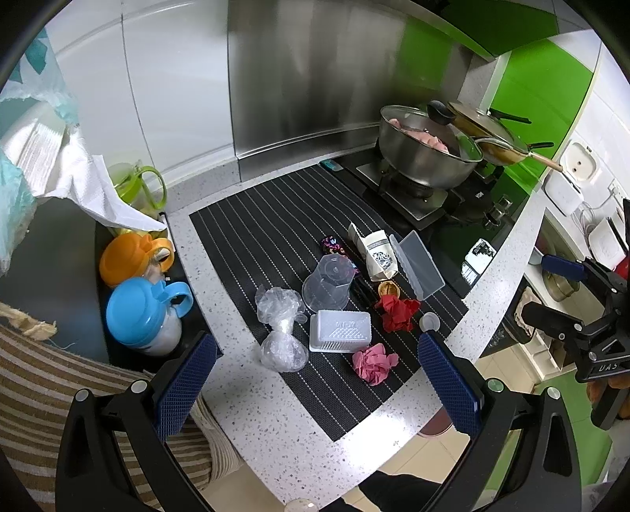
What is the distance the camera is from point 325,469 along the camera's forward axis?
219 millimetres

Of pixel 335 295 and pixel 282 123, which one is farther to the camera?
pixel 282 123

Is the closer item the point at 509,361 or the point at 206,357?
the point at 206,357

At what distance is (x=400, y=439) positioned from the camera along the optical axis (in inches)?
9.62

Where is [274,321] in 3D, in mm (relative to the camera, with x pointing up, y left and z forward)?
(-66, 52, 284)

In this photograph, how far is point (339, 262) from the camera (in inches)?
11.61

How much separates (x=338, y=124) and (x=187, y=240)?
423mm

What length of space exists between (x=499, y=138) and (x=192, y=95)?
0.679 metres

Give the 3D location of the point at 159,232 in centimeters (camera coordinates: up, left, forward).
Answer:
(6.0, 27.1, 35.1)

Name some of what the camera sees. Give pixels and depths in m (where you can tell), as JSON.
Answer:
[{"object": "black striped mat", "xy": [276, 221], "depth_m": 0.414}, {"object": "clear plastic bag", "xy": [280, 323]}, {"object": "white plastic tray", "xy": [341, 331], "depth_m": 0.283}, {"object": "red crumpled paper", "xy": [396, 311], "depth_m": 0.299}, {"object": "small round lid", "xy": [429, 323], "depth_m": 0.329}, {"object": "pink crumpled paper", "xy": [374, 364], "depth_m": 0.265}]

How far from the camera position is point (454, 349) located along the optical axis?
0.319m

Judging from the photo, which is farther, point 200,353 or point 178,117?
point 178,117

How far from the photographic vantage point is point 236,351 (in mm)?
291

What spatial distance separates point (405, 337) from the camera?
0.324 m

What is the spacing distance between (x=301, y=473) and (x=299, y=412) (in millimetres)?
85

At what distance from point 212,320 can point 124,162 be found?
0.275 m

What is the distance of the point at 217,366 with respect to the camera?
0.276 metres

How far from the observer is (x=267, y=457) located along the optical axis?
0.221 metres
